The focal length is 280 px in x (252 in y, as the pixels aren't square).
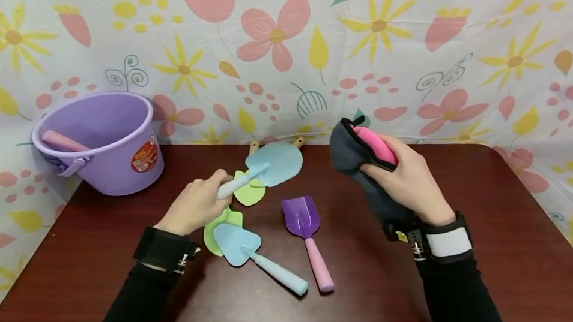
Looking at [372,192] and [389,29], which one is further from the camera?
[389,29]

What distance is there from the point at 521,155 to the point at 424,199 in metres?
0.48

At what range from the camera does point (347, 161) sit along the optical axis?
432mm

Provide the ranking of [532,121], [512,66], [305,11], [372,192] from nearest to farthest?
[372,192], [305,11], [512,66], [532,121]

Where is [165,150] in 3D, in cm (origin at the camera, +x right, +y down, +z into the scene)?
(-31.4, -2.9, 72.8)

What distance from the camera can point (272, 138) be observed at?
73.2 cm

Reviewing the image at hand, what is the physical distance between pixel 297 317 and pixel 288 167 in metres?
0.26

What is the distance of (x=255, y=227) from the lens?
578 millimetres

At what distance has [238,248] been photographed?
1.715 ft

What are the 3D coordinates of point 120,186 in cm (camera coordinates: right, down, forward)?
(-33.8, 5.8, 57.0)

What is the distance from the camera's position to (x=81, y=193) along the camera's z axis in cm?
62.0

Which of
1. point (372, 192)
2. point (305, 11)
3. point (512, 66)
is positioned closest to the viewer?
point (372, 192)

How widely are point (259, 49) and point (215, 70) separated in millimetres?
98

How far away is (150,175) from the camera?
616 millimetres

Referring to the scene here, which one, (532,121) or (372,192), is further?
(532,121)

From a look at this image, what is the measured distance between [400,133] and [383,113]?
0.311 feet

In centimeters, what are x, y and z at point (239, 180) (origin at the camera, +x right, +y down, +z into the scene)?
(-7.7, 3.5, 46.9)

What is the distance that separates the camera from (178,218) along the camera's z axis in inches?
16.28

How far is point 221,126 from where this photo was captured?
68.3 centimetres

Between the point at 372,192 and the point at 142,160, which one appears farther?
the point at 142,160

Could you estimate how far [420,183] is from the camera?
0.38 metres

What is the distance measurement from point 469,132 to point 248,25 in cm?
60.0

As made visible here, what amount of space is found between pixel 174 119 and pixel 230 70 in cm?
20.6
